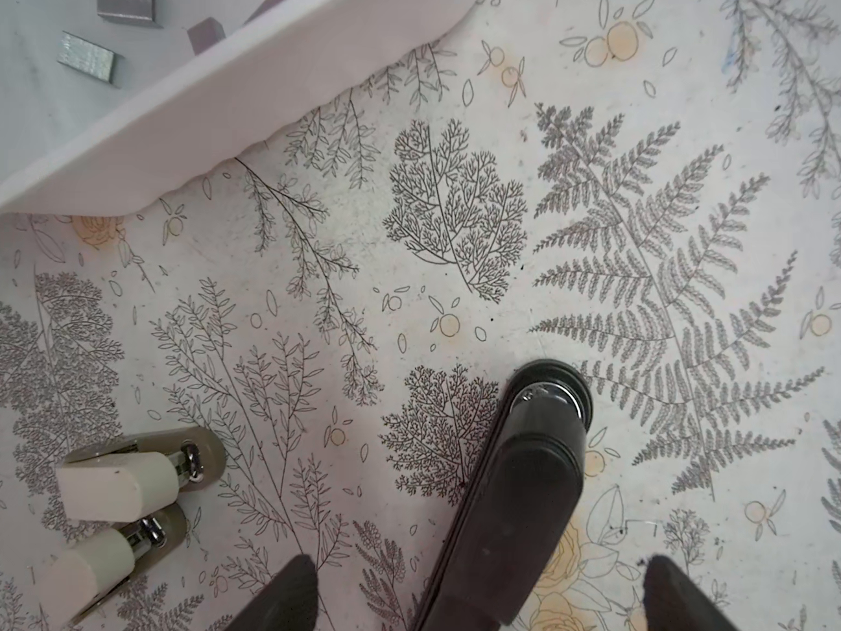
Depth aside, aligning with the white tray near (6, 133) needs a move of 20.0 centimetres to the left and 7.5 centimetres up.
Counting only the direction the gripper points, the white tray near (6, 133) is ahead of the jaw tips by 14.2 centimetres.
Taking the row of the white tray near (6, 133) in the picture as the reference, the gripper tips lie below it.
